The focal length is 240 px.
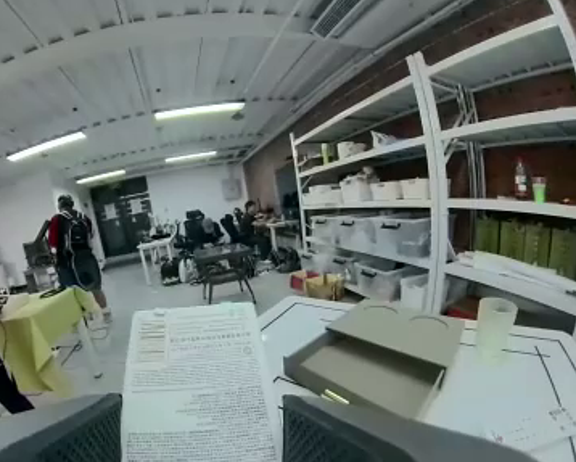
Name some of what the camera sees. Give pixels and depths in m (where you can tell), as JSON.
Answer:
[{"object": "container", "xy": [380, 358], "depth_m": 0.447}, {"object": "small package", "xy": [195, 419]}, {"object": "cup", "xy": [493, 324]}, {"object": "table", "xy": [517, 382]}]

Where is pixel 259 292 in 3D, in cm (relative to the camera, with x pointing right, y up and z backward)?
(-33.7, -77.5, -304.6)

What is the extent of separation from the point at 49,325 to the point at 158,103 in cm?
348.4

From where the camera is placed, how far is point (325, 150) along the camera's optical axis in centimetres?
290.6

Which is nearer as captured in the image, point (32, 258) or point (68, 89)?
point (68, 89)

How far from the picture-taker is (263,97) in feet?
13.298

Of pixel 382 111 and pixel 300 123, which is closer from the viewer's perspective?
pixel 382 111

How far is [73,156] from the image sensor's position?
3.639 m

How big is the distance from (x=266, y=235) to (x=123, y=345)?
11.474 ft

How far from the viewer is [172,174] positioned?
501.3cm

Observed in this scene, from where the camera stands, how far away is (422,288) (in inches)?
73.57

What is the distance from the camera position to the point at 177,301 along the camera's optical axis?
2.856m

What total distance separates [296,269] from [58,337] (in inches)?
132.22

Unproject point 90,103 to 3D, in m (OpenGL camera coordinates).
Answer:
(-2.393, 1.841, -2.390)

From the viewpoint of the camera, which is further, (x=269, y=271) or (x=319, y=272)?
(x=269, y=271)

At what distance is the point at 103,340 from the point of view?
1.781 metres

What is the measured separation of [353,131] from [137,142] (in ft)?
13.292

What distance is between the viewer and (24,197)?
302.9 cm
